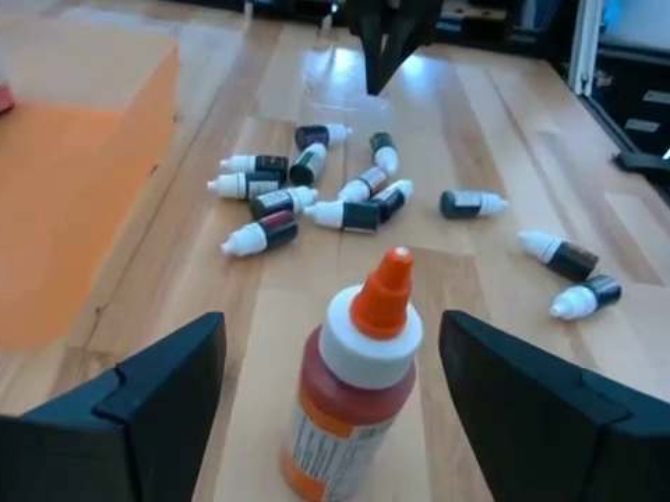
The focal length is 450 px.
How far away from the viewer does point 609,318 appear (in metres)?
0.286

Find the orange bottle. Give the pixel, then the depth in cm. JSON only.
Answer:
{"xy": [355, 379], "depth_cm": 12.3}

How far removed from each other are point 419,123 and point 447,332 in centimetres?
37.3

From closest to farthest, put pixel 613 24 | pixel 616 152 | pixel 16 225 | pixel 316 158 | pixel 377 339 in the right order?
pixel 377 339 → pixel 16 225 → pixel 316 158 → pixel 616 152 → pixel 613 24

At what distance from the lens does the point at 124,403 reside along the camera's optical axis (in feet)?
0.199

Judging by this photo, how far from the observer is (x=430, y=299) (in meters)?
0.272

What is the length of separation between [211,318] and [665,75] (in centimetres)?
79.1

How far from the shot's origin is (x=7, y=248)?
9.40 inches

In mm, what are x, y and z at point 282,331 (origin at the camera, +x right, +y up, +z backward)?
(-28, -42, -234)

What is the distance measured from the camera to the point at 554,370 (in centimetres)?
7.6

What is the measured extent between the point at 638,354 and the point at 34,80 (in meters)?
0.465

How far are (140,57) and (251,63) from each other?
16.6cm

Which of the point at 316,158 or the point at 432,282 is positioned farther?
the point at 316,158

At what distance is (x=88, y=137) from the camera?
0.333 m

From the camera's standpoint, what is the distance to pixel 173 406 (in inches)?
2.82

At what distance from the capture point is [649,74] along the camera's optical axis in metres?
0.667

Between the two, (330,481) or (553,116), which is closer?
(330,481)

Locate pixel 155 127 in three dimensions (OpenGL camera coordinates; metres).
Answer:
(-0.127, 0.088, -0.311)
